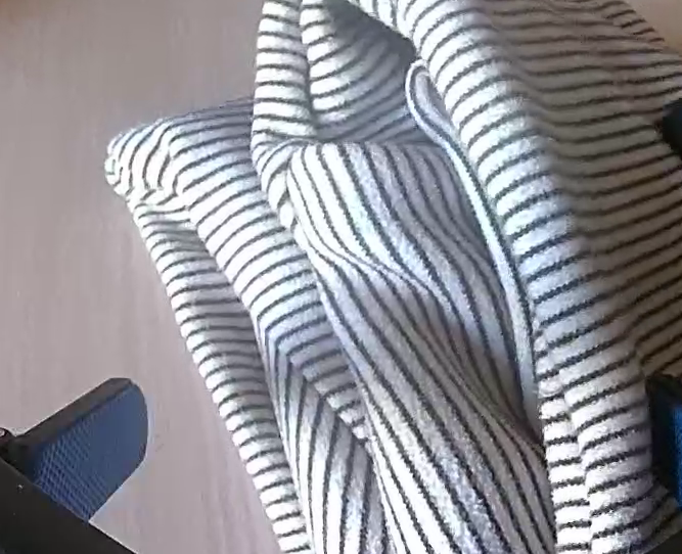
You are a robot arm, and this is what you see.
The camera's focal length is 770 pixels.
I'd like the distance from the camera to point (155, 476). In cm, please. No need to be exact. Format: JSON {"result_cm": 17}
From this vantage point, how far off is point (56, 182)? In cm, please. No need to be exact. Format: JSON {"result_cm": 21}
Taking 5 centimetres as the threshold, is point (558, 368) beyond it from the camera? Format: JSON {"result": true}
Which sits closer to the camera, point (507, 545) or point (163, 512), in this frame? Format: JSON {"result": "point (507, 545)"}
